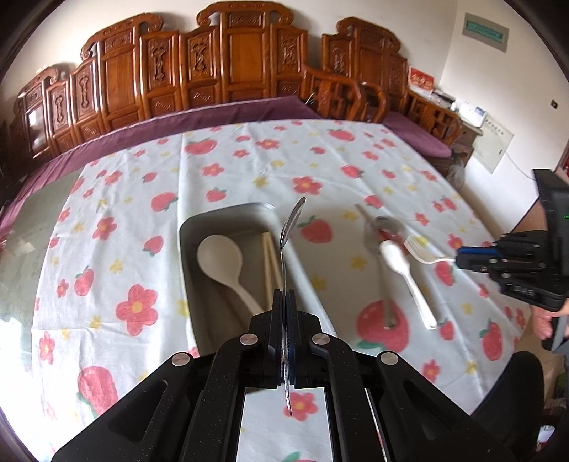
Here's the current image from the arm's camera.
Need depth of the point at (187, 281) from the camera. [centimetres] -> 21.0 centimetres
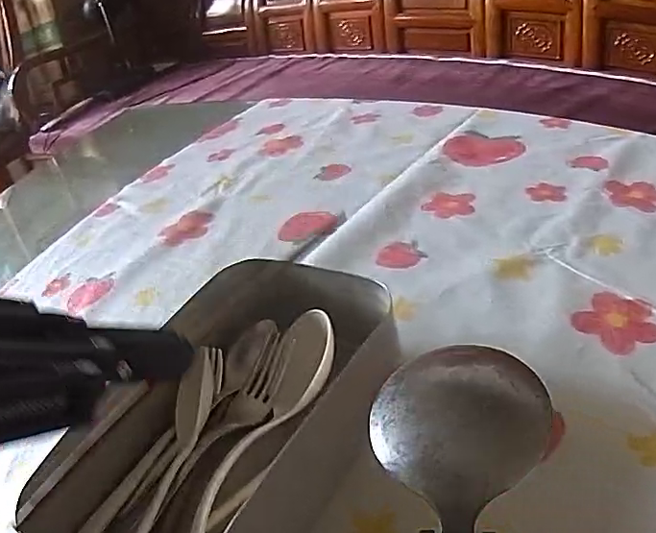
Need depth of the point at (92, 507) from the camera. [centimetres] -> 28.4 centimetres
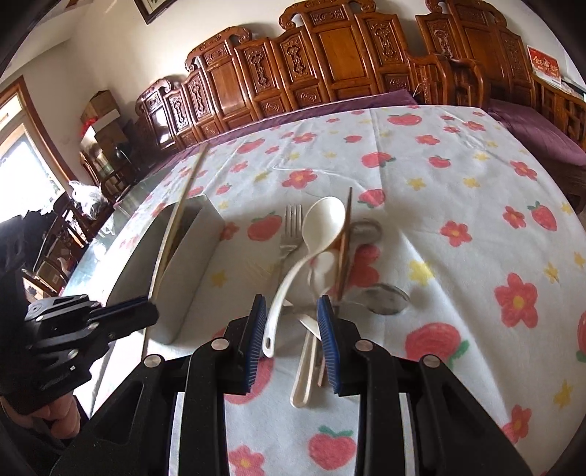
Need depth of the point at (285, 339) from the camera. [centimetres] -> 18.4 centimetres
